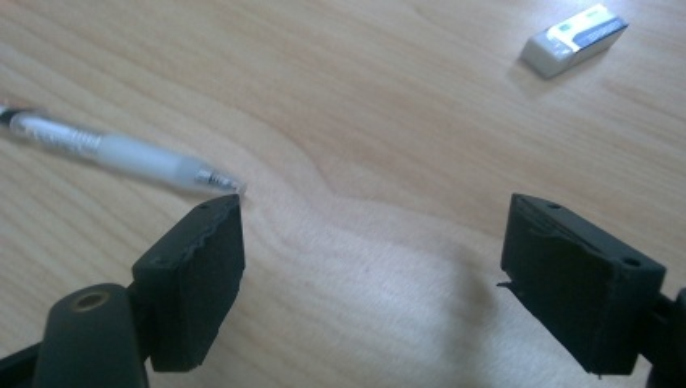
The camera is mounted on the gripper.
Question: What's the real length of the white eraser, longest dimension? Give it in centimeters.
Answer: 4.5 centimetres

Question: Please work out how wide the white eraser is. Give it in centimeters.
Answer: 1.8 centimetres

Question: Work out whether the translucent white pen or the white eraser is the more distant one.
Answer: the white eraser

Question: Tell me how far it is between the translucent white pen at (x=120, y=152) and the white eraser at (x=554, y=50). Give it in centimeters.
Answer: 17.4 centimetres

